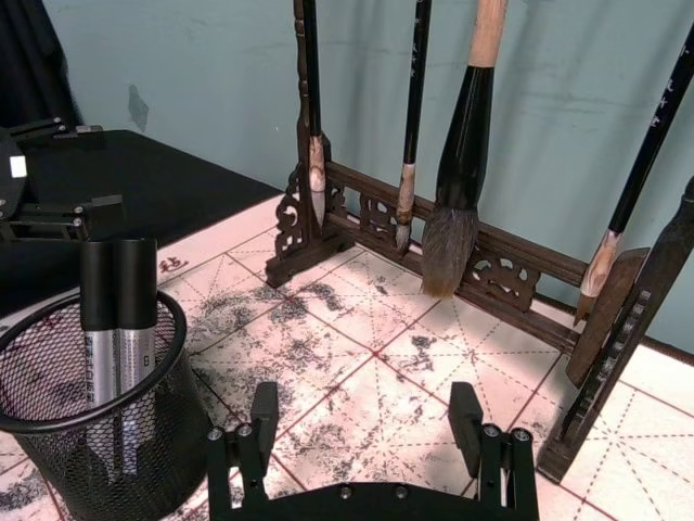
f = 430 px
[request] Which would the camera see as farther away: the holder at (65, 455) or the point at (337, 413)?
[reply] point at (337, 413)
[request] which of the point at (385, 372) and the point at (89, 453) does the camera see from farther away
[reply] point at (385, 372)
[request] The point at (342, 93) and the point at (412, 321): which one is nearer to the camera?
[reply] point at (412, 321)
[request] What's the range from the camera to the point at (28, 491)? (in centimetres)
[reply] 23.6
